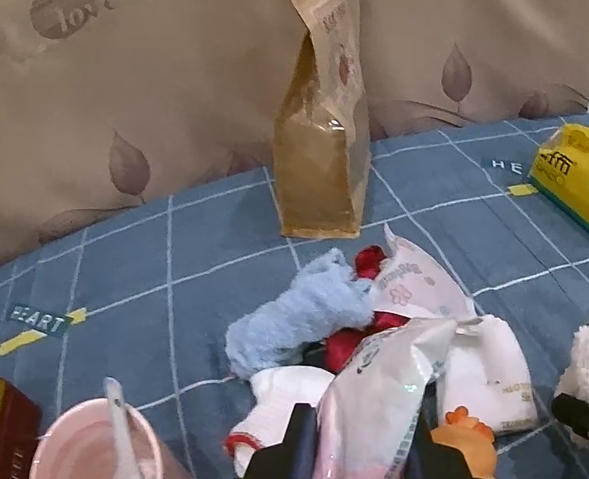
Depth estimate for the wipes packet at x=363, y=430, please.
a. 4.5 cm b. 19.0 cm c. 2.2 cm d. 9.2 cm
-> d.
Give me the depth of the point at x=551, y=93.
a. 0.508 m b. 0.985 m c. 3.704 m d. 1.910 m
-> a.
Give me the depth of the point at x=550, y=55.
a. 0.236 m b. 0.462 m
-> b.
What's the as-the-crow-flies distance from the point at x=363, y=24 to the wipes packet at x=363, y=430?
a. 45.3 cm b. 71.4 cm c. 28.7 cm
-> a.
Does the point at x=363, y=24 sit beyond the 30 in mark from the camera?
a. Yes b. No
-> b.
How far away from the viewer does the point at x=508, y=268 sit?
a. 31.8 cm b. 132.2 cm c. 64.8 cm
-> a.
